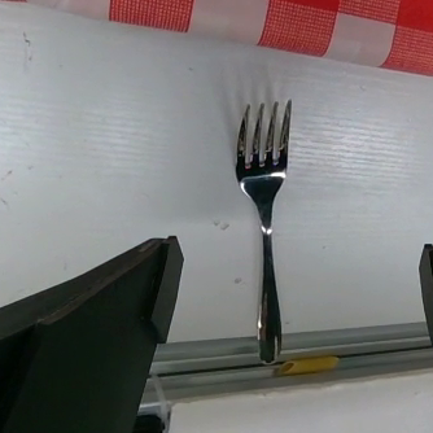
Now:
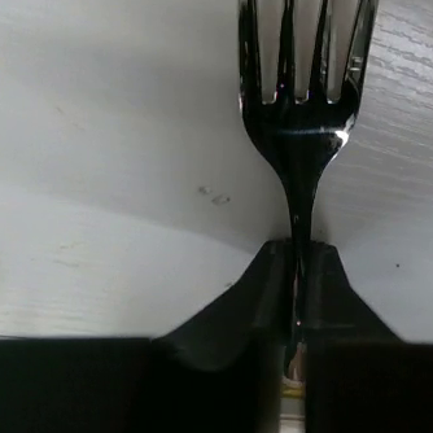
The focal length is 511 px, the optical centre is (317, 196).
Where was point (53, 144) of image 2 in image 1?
[145, 212]
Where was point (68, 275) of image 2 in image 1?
hidden
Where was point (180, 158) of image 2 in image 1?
[203, 207]
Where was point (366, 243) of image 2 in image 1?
[302, 235]
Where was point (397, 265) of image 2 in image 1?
[323, 246]
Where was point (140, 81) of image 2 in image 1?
[183, 173]
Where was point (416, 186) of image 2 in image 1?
[317, 197]
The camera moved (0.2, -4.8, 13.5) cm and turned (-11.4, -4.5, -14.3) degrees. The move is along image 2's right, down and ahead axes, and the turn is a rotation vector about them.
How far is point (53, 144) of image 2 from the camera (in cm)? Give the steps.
In image 1: (145, 212)
Lens distortion: small
With the camera's turn undone = (145, 212) rotated by (11.4, 4.5, 14.3) degrees = (199, 73)
Disparity in x = 199 - 53 = 146 px
Pixels from centre = 199 - 317 = -118 px
Depth = (focal length * move right - pixels from centre * move ahead) / disparity = (511 * 0.2 - (-118) * 13.5) / 146 = (102.2 - (-1593)) / 146 = 1695.2 / 146 = 11.6 cm
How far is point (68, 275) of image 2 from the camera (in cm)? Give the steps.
In image 1: hidden, so can't triangulate
Depth by eye: about 14.7 cm
